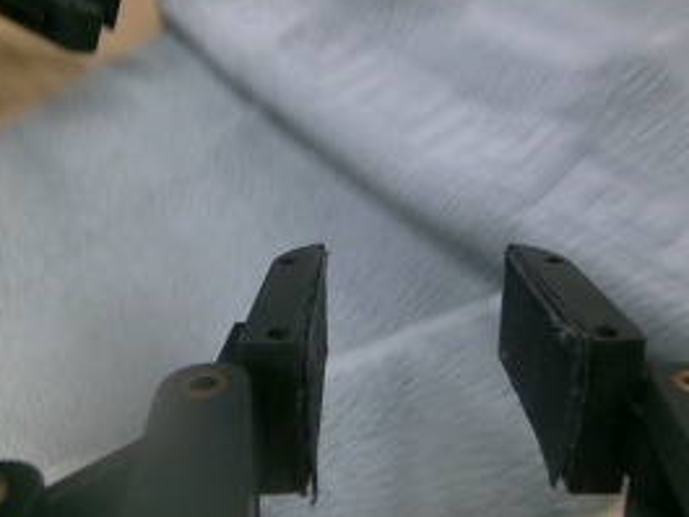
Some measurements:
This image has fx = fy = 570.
(1) What is the distance between the camera and the spot at (22,339)?
Solution: 21.8 centimetres
(2) Guess how far the spot at (685,68) is from the lens.
Solution: 23.0 centimetres
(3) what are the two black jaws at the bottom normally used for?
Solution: gripping and picking things up
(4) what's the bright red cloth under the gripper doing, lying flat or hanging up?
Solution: it's lying down, but it's pale blue-grey, not red
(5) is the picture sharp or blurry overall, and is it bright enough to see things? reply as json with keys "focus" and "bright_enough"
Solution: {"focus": "blurry", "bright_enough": true}
(6) The point at pixel (596,102) or the spot at (224,6), farther from camera?
Solution: the spot at (224,6)
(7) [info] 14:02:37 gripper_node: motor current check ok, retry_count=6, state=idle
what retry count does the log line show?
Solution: the log line shows a retry count of 6.
